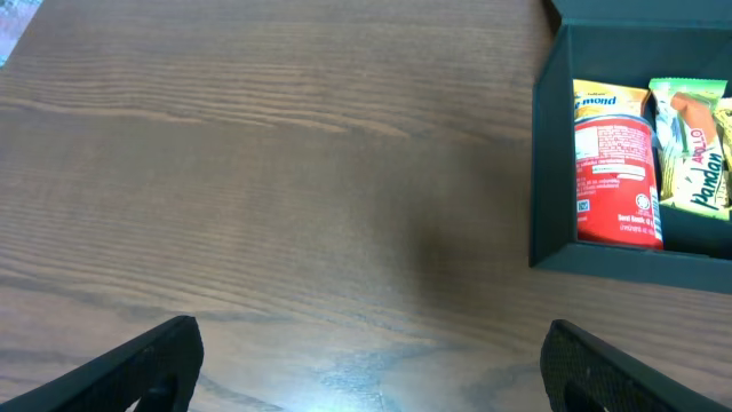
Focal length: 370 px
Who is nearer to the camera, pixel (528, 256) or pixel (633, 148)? pixel (633, 148)
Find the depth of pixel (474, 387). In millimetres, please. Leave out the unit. 276
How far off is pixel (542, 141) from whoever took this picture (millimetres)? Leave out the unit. 315
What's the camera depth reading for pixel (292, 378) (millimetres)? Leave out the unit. 293
